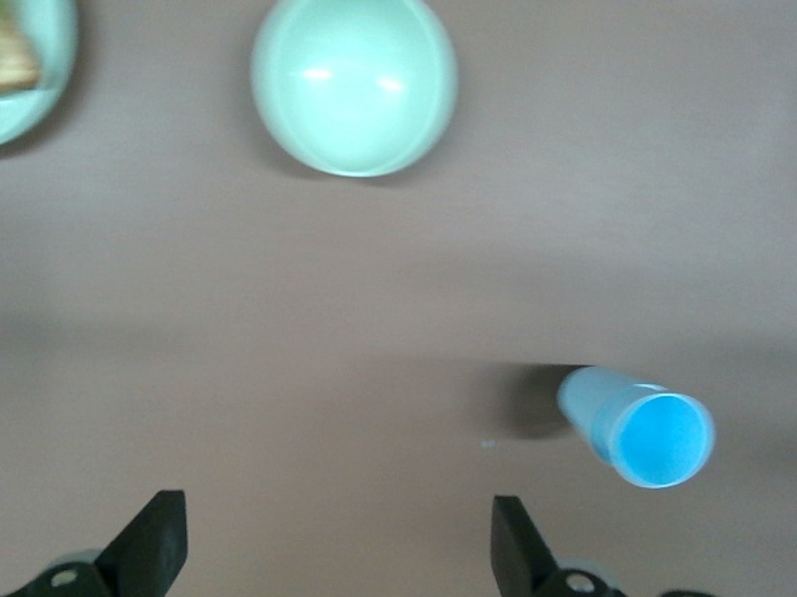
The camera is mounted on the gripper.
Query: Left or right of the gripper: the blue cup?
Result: From what I can see, right.
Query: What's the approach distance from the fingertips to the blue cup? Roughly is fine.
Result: Still 25 cm.
